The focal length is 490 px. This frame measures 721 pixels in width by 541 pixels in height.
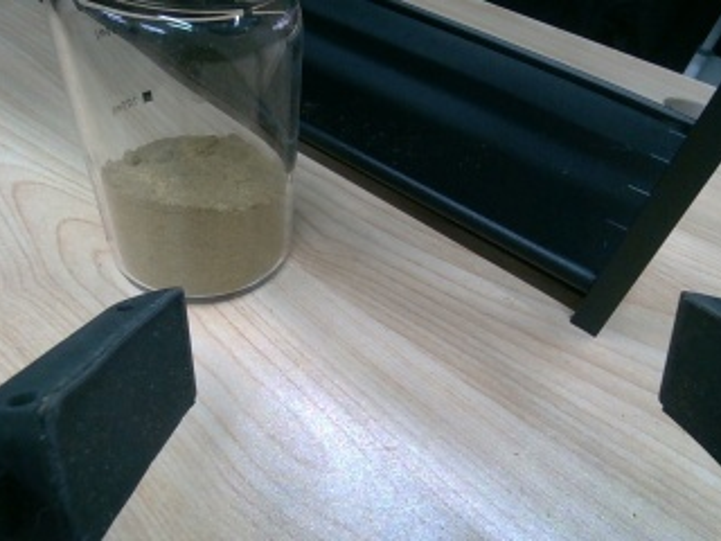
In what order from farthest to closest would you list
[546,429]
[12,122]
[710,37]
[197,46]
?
[710,37], [12,122], [546,429], [197,46]

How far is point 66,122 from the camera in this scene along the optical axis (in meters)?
0.221

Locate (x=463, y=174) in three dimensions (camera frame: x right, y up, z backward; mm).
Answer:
(43, 41, -205)

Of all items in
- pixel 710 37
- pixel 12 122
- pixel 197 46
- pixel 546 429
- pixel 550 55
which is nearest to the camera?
pixel 197 46

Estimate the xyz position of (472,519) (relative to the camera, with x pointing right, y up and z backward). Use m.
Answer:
(0.028, -0.061, -0.119)

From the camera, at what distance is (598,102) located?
0.832 feet

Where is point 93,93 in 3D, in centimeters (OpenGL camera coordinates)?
(-6.4, 4.2, -12.0)

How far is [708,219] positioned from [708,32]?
115.3cm

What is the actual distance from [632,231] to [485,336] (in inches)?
2.20

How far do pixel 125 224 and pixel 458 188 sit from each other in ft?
0.404

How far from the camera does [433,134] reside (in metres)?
0.225

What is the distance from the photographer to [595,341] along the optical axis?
0.167 metres

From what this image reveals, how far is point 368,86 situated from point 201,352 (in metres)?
0.166

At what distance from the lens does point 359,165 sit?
0.702ft

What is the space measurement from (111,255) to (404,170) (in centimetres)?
11.5

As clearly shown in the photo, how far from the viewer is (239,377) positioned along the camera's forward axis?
14.1cm

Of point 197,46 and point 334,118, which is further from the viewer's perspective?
point 334,118

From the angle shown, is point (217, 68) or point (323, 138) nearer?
point (217, 68)

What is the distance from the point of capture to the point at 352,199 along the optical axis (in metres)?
0.209

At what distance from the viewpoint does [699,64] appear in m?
1.052

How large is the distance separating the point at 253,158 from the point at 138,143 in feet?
0.094

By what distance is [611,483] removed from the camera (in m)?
0.130
